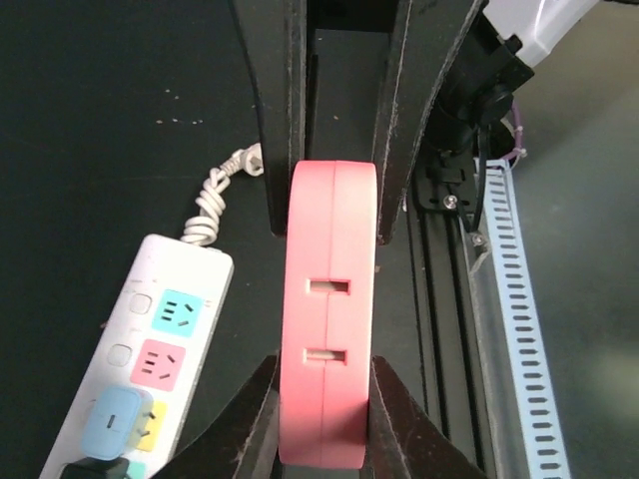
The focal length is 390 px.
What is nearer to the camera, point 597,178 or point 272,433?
point 272,433

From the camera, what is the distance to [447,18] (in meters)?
0.08

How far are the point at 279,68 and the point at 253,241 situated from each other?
31.1 centimetres

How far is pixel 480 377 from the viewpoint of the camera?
0.37 meters

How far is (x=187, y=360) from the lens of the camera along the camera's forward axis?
1.015 feet

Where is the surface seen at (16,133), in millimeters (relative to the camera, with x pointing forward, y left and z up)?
(388, 306, 110)

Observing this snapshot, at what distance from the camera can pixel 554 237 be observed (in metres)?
0.44

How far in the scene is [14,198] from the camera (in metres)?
0.36

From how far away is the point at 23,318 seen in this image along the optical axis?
12.90 inches

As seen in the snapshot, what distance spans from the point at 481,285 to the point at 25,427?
0.42 m

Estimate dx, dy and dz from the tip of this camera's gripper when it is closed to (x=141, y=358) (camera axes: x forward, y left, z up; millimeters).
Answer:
(207, 140, -57)

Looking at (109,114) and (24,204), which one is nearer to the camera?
(24,204)

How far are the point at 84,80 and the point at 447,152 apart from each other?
0.41 m

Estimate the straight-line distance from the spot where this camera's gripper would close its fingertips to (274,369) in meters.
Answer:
0.02

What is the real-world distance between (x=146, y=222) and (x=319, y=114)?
0.23 meters

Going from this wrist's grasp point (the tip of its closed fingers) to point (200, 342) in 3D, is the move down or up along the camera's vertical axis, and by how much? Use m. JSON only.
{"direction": "down", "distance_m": 0.048}

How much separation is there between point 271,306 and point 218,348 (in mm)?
59

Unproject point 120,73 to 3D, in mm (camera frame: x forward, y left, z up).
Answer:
(436, 226, 191)

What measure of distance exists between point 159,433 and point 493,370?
0.30 meters

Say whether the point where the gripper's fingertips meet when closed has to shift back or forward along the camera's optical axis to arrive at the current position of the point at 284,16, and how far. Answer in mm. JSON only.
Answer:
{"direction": "back", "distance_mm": 18}

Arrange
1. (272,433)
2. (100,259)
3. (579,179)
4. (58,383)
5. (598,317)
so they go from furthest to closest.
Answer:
(579,179) > (598,317) > (100,259) > (58,383) > (272,433)

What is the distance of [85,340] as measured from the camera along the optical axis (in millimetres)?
329

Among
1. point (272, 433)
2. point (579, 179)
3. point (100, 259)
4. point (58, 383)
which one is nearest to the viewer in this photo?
point (272, 433)

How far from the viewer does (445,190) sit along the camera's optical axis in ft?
1.41

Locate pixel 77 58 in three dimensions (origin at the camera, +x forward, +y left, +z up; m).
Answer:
(0.434, 0.273, 0.207)

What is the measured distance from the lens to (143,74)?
1.446 ft
